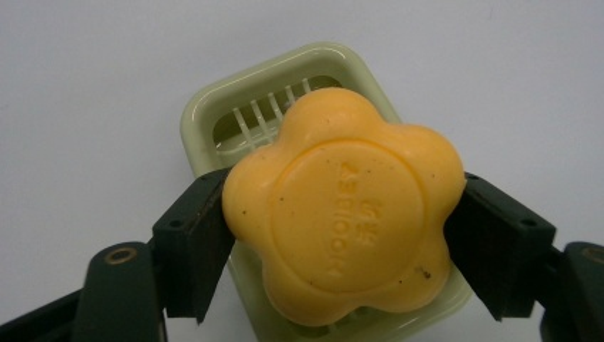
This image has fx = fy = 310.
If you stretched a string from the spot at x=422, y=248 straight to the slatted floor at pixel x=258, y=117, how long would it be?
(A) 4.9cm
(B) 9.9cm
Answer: (B)
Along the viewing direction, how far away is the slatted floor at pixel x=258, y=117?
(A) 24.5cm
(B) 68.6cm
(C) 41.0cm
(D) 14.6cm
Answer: (D)
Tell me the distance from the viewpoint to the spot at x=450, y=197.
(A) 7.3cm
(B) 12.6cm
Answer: (A)
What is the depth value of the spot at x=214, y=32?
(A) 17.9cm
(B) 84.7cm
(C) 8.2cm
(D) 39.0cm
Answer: (A)
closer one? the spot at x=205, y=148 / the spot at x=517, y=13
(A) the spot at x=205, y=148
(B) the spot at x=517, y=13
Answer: (A)
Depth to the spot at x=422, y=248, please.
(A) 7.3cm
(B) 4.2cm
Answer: (A)
